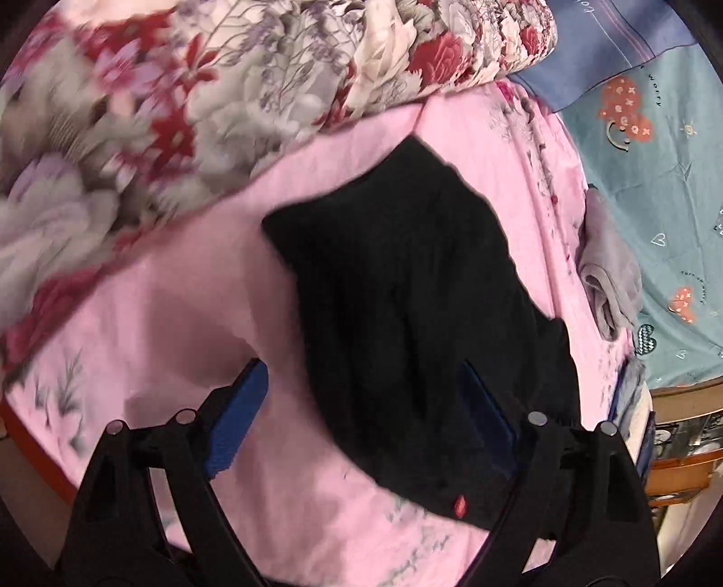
Does the surface at (308, 148) appear closer to the camera than the surface at (318, 354) in this picture?
Answer: no
depth of the surface at (412, 347)
In cm, please.
Answer: around 12.9 cm
does the surface at (373, 95) sit further than 27 cm away from the lens
Answer: no
please estimate depth for the surface at (318, 343)
In cm, please.
Answer: around 11.7 cm
